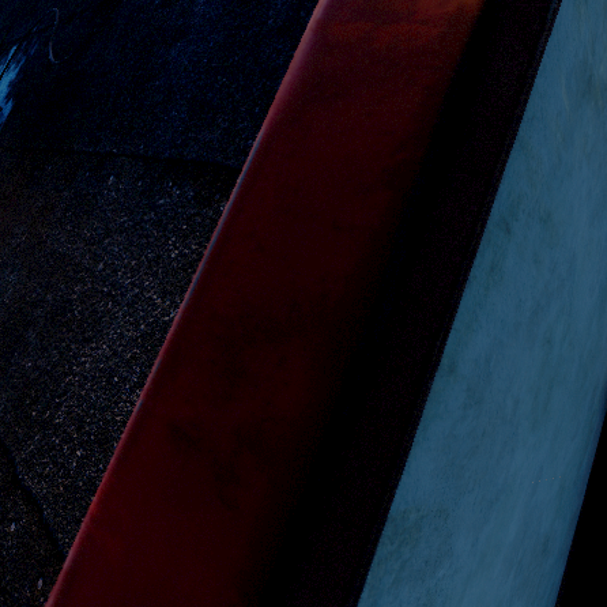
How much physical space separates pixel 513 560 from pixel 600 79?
5.67 ft

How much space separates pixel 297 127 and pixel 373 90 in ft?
0.44

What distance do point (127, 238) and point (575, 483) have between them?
9.11ft

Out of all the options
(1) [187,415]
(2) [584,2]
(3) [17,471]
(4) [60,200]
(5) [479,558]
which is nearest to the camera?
(1) [187,415]

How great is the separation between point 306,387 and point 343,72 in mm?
454

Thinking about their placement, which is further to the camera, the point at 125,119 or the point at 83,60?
the point at 83,60

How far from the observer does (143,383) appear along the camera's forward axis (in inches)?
38.1

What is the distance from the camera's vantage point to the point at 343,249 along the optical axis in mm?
523

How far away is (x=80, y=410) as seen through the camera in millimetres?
1086

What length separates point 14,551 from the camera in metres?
1.08

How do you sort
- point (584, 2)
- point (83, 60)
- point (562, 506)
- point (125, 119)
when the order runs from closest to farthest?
point (584, 2), point (125, 119), point (83, 60), point (562, 506)

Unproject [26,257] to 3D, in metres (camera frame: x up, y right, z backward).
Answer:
(0.17, -0.96, -1.61)

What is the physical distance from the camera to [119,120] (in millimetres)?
1507

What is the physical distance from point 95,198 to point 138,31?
31.1 inches

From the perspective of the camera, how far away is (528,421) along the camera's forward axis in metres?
1.42

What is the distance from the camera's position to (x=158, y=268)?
1.06 meters

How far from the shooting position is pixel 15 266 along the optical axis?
165cm

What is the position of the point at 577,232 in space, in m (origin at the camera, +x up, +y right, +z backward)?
(0.24, 0.92, -1.37)

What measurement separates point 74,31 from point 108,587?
8.64 feet

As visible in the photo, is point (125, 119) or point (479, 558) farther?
point (125, 119)

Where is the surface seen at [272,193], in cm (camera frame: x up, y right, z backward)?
(16, -4, -64)

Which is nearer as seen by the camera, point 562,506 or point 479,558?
point 479,558

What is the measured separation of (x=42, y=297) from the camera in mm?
1419
